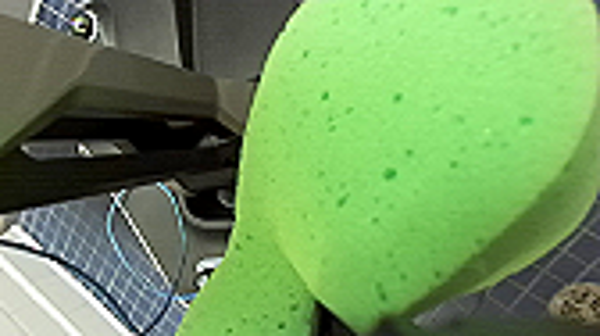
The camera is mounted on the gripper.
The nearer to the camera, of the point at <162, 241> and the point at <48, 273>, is the point at <162, 241>.
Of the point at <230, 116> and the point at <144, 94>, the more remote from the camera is the point at <230, 116>.
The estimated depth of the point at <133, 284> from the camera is 93 cm.
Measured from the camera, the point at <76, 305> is 97 cm away.
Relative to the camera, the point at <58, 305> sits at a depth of 98 cm.
